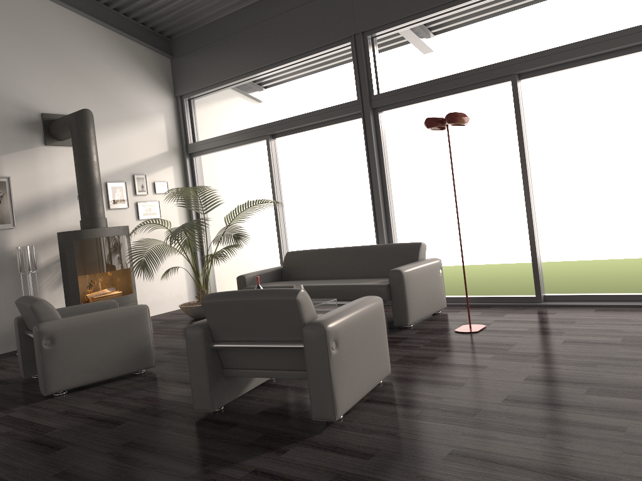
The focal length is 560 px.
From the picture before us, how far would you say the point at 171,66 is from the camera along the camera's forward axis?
8158 millimetres

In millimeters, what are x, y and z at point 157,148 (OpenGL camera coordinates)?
(-2308, 994, -7850)

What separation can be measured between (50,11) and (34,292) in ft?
11.2

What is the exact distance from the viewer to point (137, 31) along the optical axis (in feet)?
25.4

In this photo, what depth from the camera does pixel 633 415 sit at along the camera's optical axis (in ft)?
8.41

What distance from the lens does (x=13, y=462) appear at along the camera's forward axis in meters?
2.86

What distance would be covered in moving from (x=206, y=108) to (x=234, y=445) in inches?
263

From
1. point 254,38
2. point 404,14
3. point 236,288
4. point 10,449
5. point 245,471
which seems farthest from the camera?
point 236,288

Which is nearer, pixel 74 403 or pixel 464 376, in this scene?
pixel 464 376

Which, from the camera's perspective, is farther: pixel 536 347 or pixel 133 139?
pixel 133 139

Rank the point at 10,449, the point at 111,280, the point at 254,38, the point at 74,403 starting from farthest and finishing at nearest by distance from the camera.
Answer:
the point at 254,38 > the point at 111,280 > the point at 74,403 > the point at 10,449

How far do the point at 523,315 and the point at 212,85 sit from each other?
16.8ft

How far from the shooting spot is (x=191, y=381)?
3.24 meters

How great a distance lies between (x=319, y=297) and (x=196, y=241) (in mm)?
3072

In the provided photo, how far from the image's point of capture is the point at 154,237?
25.2 feet

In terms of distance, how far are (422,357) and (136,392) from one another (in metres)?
2.03

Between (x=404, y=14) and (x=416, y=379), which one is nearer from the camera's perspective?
(x=416, y=379)

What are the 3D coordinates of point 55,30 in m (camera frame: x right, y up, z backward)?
(-3.25, 2.31, -6.81)

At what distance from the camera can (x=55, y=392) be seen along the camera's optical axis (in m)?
4.00

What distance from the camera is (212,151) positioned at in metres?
7.90

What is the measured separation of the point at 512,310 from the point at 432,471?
325 centimetres

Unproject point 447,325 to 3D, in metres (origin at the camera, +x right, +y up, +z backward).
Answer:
(1.11, -0.94, -4.86)

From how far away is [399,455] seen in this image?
7.96 feet
